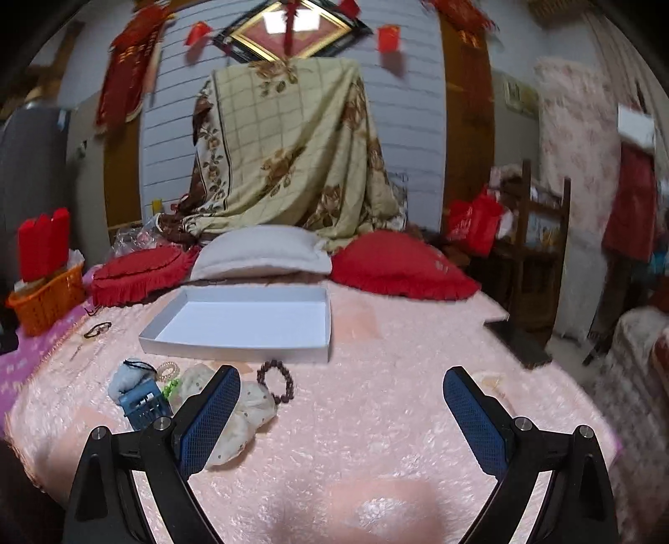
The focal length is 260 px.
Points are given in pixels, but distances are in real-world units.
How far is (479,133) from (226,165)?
1.40 m

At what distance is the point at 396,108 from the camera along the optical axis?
1.07 m

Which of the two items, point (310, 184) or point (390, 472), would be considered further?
point (310, 184)

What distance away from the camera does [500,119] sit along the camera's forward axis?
1.06m

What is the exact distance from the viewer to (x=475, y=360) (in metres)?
0.38

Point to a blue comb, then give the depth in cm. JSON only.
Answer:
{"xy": [144, 406], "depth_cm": 22.5}

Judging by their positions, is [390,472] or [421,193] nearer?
[390,472]

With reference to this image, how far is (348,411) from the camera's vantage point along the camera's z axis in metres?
0.29

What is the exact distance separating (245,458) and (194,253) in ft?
1.94

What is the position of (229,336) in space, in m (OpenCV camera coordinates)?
(-0.189, 0.070, 0.424)

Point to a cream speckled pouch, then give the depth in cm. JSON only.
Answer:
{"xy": [247, 412], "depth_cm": 25.1}

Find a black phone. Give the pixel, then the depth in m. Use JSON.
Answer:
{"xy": [517, 339], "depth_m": 0.409}

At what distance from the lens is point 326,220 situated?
1.16 m

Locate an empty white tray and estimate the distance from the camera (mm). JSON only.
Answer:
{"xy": [234, 347], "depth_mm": 353}

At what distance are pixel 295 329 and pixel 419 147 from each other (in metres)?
1.24

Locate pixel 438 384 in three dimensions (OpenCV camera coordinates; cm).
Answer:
(14.5, 12.4, 33.1)

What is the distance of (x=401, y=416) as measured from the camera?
0.28 m

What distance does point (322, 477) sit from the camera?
210 mm

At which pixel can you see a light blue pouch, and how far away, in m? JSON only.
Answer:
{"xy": [126, 379], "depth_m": 0.255}

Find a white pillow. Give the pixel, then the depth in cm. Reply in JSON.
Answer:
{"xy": [261, 251], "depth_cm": 62.2}

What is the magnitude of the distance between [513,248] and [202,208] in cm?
147.8

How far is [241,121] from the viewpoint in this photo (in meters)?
0.95

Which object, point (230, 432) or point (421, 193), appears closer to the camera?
point (230, 432)
